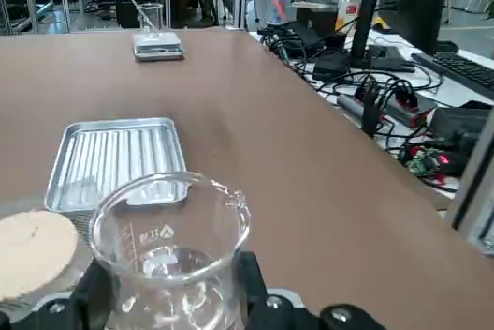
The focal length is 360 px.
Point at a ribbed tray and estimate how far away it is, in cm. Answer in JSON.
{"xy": [101, 155], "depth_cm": 59.5}
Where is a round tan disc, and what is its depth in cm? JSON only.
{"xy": [21, 251], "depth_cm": 24.9}
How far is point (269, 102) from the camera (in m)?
0.806
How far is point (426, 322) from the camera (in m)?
0.347
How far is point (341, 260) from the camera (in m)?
0.414
